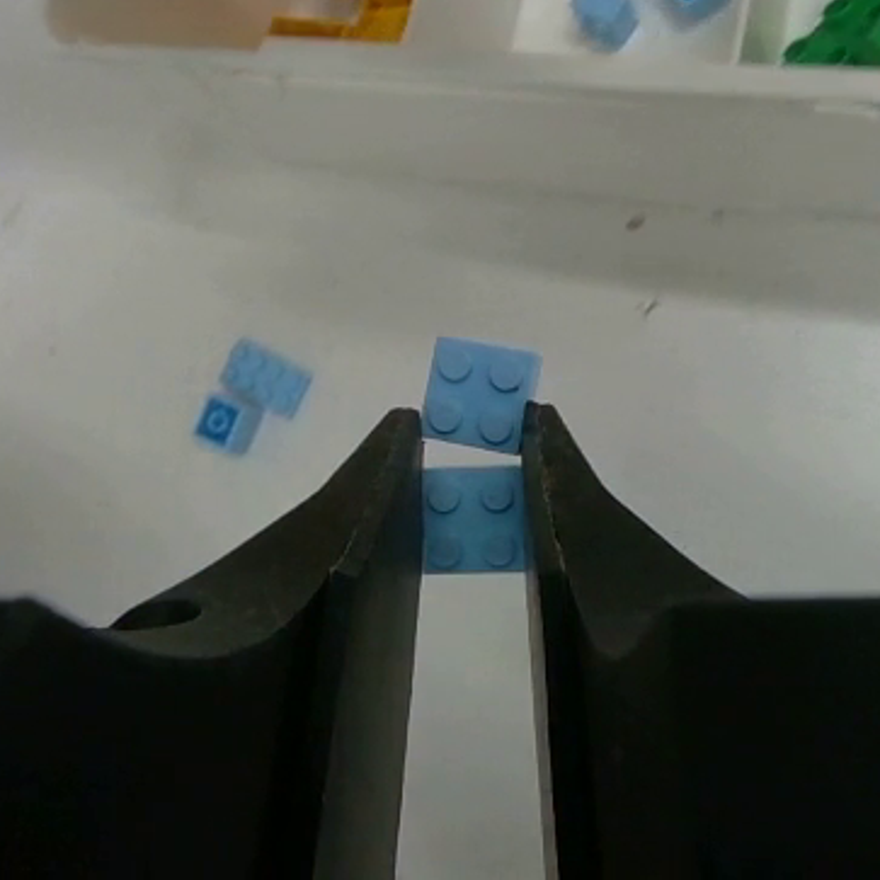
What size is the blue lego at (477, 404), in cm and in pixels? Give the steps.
True size ≈ 1.5 cm
Edges: (470, 444), (490, 344)
Apparent size = √((490 - 470)² + (444 - 344)²) = 102 px
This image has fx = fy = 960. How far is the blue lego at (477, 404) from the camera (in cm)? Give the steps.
Distance from the camera = focal length · true size / apparent size = 960 · 1.5 / 102 = 14.1 cm
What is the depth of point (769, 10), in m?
0.251
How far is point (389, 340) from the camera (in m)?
0.306
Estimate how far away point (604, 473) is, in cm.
27.3
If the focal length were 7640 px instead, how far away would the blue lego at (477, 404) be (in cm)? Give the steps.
Distance from the camera = focal length · true size / apparent size = 7640 · 1.5 / 102 = 112.4 cm
